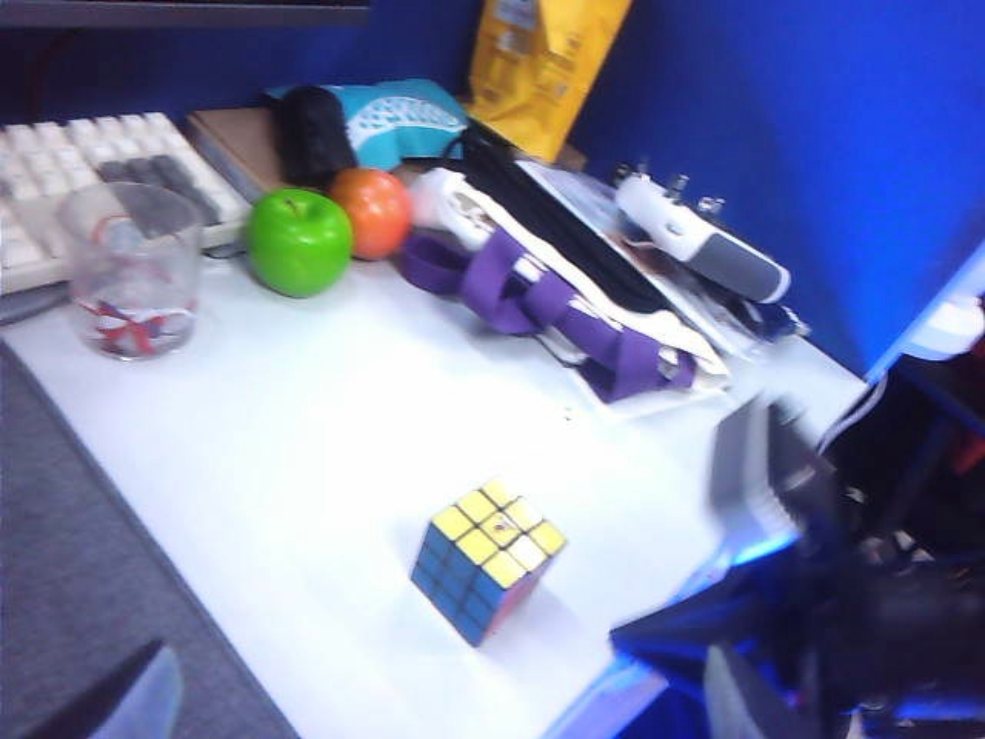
Seen from the camera, is the motion left or right when the hand shifts sideways from where the green apple is to where the cube at pixel column 490, row 545 is?
1: right
2: left

1

If something is placed just left of the cube at pixel column 490, row 545 in the picture, is it on the side of the cube at pixel column 490, row 545 that faces the green apple?
1: no
2: yes

2

Tearing strips off a print of this image starting at its bottom, which of the green apple or the cube at pixel column 490, row 545 is torn away first?
1: the green apple
2: the cube

2

